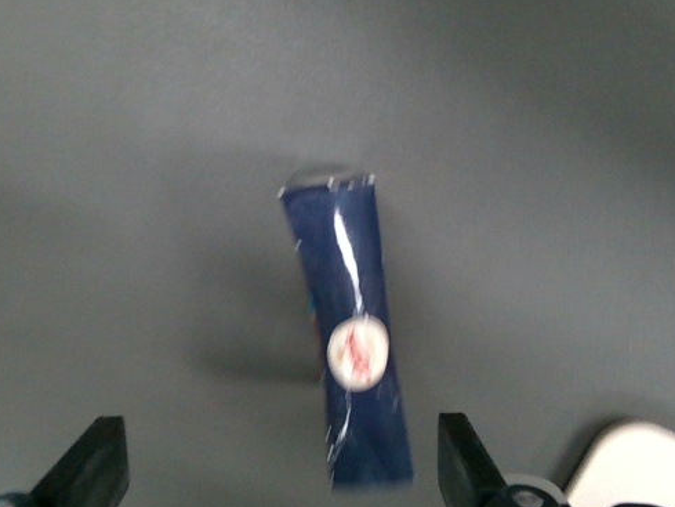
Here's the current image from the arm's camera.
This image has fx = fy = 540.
(1) Tell me the distance from the viewpoint to the spot at (43, 500). Use inches. Reply in plain English.
Solution: The depth of the spot at (43, 500) is 4.3 inches.
(2) How far away from the viewer does the spot at (98, 366) sit? Use inches. Reply in plain English.
Solution: The estimated depth of the spot at (98, 366) from the camera is 11.4 inches.
(3) Along the optical axis, what's the offset from the spot at (53, 495) to the spot at (61, 448)? Use inches. Reply in plain English.
Solution: How much farther the spot at (61, 448) is than the spot at (53, 495) from the camera: 7.4 inches.
(4) How far is the spot at (479, 481) to the spot at (53, 495)? Use inches. Reply in plain English.
Solution: Measured point to point, the spot at (479, 481) and the spot at (53, 495) are 3.5 inches apart.
(5) What is the depth value of the spot at (217, 495)? Use inches. Reply in plain English.
Solution: The estimated depth of the spot at (217, 495) from the camera is 12.4 inches.
(6) What is the true 3D distance from the spot at (43, 500) to the spot at (217, 495)? Use inches. Reply in plain English.
Solution: distance from the spot at (43, 500) to the spot at (217, 495) is roughly 8.9 inches
